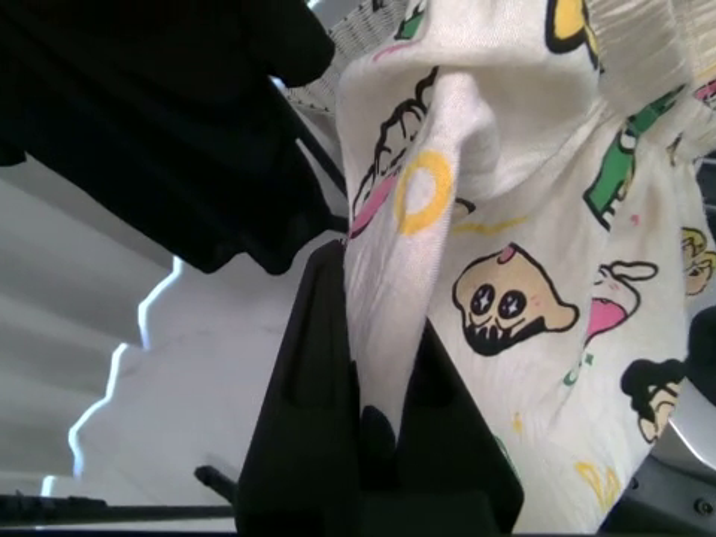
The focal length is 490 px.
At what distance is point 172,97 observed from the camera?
606 mm

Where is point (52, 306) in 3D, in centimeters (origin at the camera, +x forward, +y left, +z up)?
(116.8, 78.8, -9.9)

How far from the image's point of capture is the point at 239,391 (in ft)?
4.030

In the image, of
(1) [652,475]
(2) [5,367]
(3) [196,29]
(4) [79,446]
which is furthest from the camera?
(4) [79,446]

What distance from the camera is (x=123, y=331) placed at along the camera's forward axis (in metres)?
1.368

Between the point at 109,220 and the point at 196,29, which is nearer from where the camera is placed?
the point at 196,29

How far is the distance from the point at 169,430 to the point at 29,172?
0.739m

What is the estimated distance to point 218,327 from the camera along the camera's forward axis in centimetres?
133.5

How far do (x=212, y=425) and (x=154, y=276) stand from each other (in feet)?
1.643

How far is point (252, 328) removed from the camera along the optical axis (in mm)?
1292

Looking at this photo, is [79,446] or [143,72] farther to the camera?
[79,446]

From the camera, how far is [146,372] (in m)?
1.358

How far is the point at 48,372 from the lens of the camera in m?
1.205

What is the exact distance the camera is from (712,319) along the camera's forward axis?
0.317 meters

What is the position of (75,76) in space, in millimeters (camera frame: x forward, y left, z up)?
(557, 347, 236)

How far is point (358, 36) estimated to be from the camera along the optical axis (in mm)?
994

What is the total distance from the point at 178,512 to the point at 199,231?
0.507 m

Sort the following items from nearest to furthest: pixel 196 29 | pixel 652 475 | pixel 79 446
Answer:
pixel 652 475 → pixel 196 29 → pixel 79 446

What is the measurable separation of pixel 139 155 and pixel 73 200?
64.3 cm

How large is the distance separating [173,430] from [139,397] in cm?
17.1

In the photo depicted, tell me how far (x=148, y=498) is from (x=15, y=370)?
1.548 feet

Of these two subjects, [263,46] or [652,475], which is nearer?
[652,475]

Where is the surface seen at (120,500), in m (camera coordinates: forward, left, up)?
(1.217, 0.633, -0.620)
